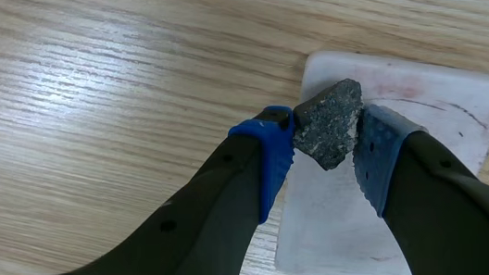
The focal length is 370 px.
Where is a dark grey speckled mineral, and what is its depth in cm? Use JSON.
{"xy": [327, 124], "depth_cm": 12.6}
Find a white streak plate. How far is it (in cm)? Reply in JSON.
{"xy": [429, 110], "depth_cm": 11.9}
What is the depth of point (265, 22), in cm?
11.9
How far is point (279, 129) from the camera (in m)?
0.118
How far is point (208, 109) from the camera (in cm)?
13.8
